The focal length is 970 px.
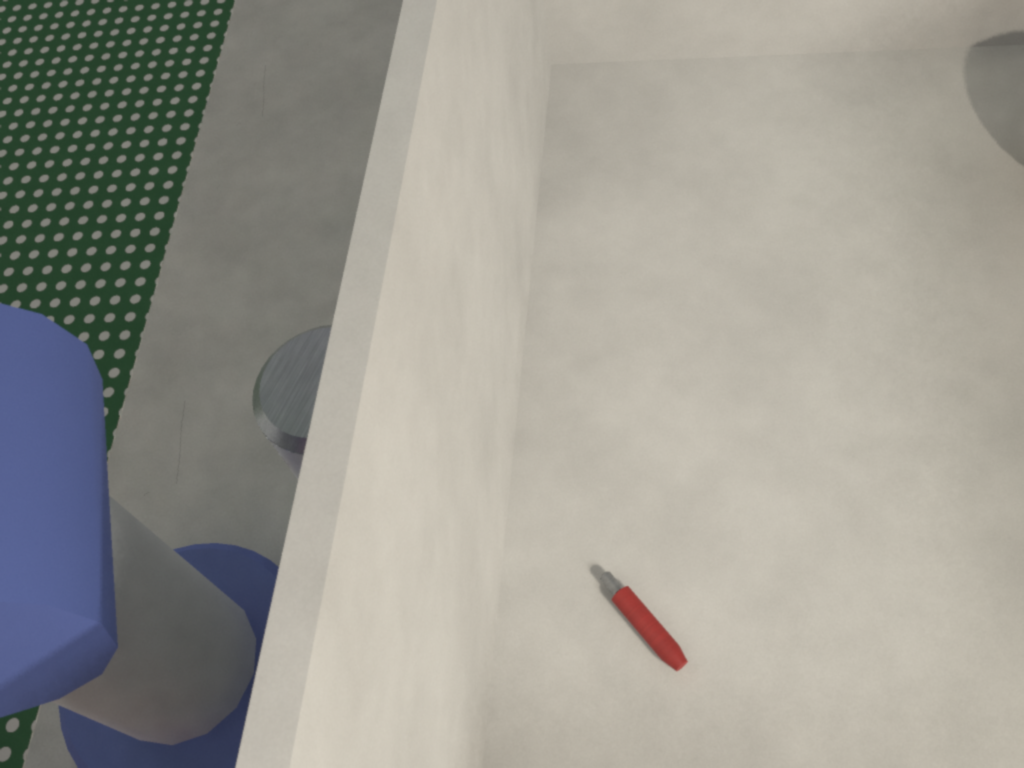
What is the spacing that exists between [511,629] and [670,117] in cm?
30.9

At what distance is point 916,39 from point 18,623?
1.773ft

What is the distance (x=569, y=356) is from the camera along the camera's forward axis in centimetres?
48.6

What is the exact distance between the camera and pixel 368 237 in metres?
0.256

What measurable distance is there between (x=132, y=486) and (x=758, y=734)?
316 millimetres

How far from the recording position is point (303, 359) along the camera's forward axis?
344 millimetres

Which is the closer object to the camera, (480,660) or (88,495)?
(88,495)

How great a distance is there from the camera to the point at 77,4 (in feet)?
7.448

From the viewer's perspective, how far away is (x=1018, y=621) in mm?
393

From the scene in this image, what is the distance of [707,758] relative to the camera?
0.382 metres

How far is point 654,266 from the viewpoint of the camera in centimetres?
50.7

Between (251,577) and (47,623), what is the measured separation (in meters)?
0.177

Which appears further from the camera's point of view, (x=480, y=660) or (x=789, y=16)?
(x=789, y=16)

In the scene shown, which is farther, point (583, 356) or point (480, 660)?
point (583, 356)

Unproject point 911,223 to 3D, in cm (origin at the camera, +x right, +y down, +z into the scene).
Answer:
(20.6, -8.3, 50.0)

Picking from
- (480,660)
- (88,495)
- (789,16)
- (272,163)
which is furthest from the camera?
(272,163)

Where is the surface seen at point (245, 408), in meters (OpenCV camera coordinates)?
(-0.137, 0.013, 0.499)

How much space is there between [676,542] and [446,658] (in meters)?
0.143

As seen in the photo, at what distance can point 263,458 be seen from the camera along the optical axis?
482mm

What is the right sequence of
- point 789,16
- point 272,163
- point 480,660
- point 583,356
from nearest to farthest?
point 480,660
point 583,356
point 789,16
point 272,163

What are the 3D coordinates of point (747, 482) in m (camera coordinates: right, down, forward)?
(0.106, 0.045, 0.439)

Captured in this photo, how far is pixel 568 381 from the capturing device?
478mm

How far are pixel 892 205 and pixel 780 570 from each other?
213mm
